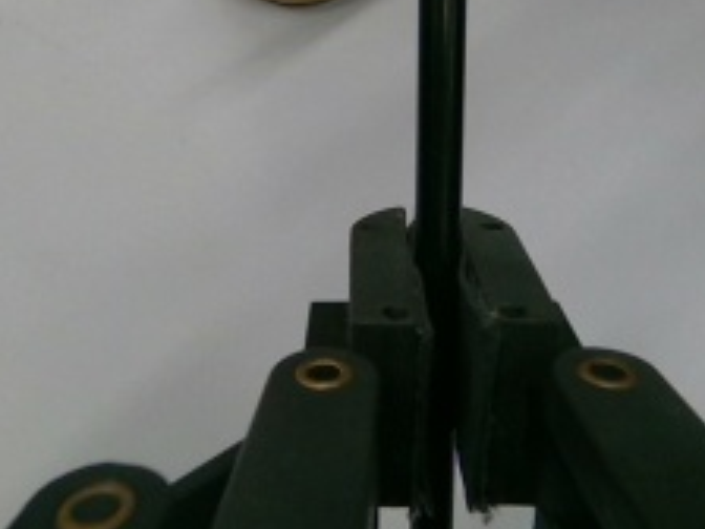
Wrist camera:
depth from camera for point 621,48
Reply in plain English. The camera's distance to point 621,48 comes out to 0.239 m.
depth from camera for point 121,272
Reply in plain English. The camera's distance to point 121,272 comes out to 0.208 m.
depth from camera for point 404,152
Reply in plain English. The camera's distance to point 404,152 comes out to 0.223 m.
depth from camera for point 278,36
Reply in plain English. The camera's distance to point 278,36 comes out to 0.263 m.
